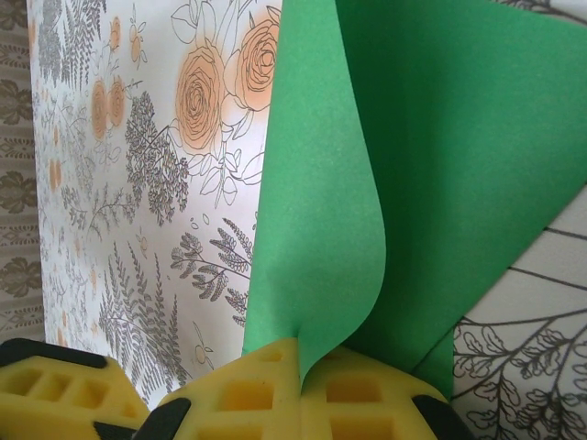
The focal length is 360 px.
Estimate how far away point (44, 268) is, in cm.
50.7
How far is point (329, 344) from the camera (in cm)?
7.6
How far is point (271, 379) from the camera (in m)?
0.069
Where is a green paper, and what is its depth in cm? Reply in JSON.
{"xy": [470, 87], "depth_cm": 6.2}
